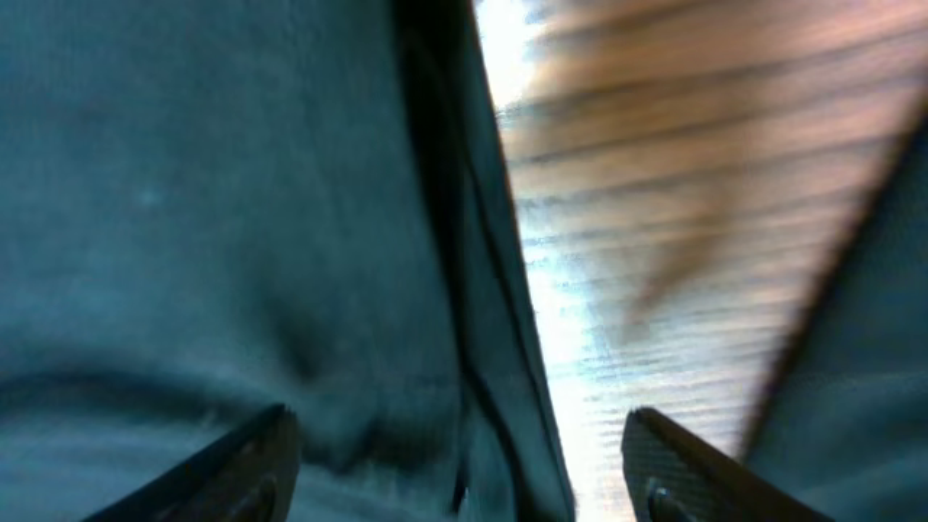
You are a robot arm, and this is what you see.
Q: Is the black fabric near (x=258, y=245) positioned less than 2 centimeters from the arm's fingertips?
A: no
